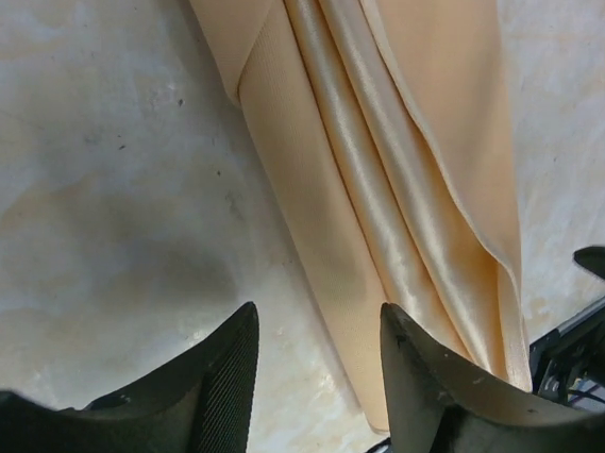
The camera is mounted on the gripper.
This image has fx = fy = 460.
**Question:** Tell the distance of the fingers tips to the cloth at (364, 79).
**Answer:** 7.2 centimeters

